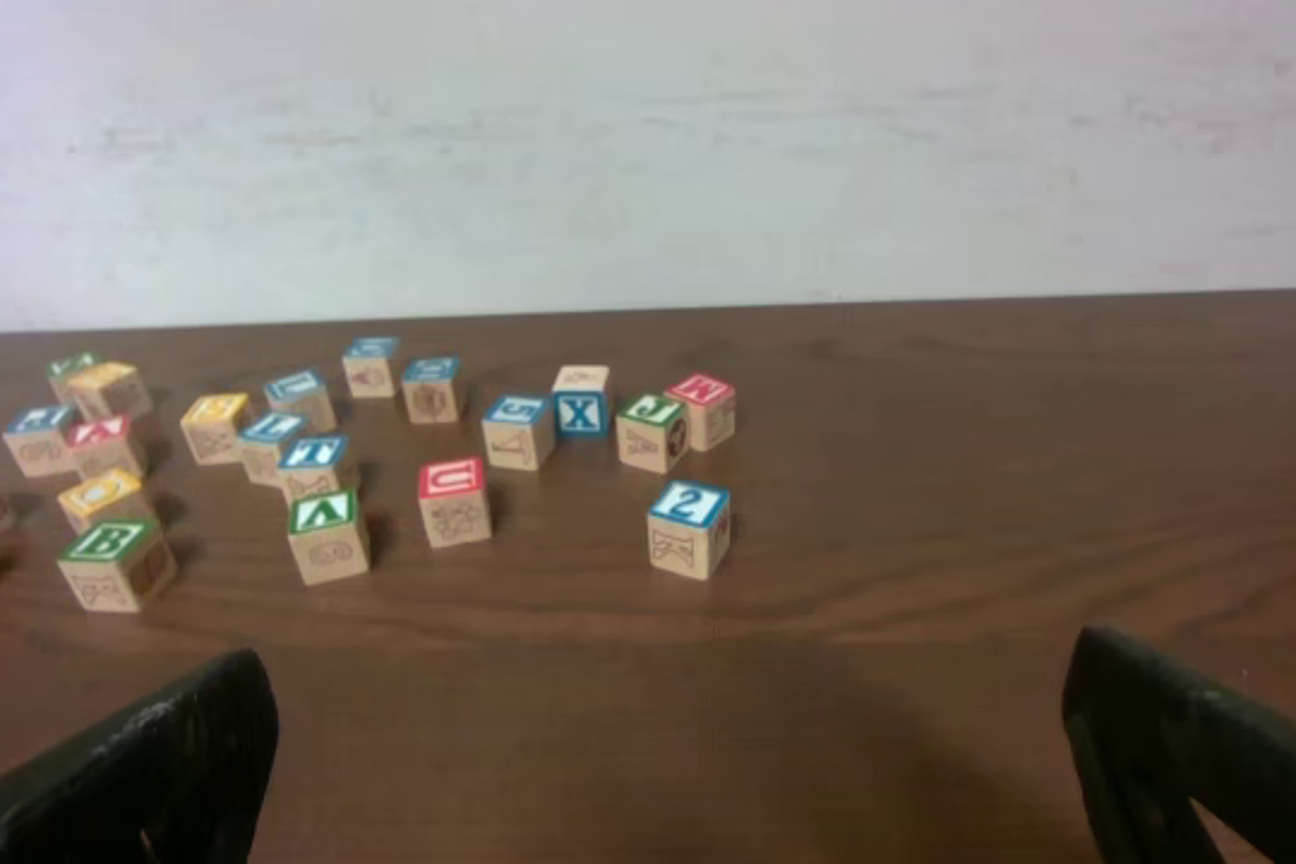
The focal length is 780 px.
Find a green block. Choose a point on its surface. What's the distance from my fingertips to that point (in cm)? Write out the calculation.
Where the fingertips would meet: at (650, 714), depth ≈ 9.5 cm
Green block: at (320, 512), depth ≈ 35.9 cm
Ahead = object depth − fingertip depth = 35.9 − 9.5 = 26.4 cm
Right of the fingertips ≈ -15.3 cm
Down from the fingertips ≈ 0.4 cm
Total distance = √(ahead² + right² + down²) = √(26.4² + (-15.3)² + 0.4²) = 30.5 cm
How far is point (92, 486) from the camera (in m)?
0.388
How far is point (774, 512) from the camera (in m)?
0.391
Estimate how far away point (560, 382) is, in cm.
45.7
